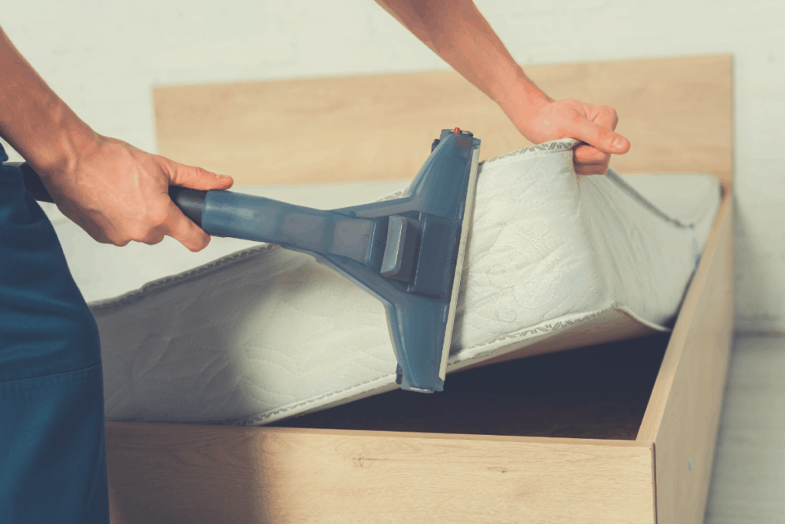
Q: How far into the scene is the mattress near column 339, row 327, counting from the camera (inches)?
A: Around 47.1 inches.
